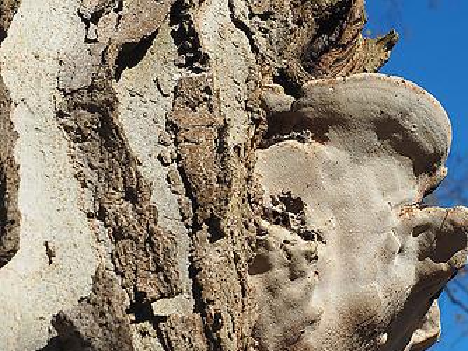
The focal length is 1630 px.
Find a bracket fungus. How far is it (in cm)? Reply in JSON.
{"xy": [351, 254], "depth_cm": 71.3}
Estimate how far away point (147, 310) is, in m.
0.62
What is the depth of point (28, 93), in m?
0.62
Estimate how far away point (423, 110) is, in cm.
72.7
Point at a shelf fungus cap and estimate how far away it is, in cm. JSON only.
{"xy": [380, 120], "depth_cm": 72.0}
